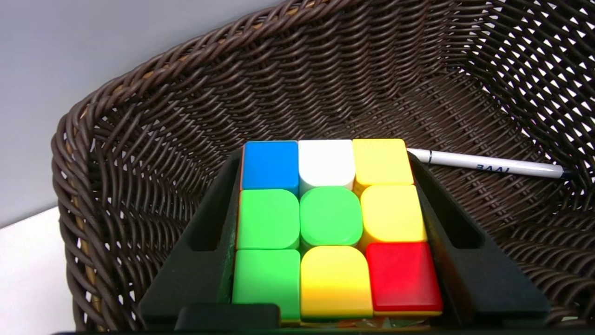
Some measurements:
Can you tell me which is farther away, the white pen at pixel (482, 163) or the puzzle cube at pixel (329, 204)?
white pen
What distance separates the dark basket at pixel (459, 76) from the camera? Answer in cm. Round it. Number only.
24
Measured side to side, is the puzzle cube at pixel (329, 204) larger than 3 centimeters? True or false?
false
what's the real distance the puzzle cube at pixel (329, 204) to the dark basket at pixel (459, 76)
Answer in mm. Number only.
214
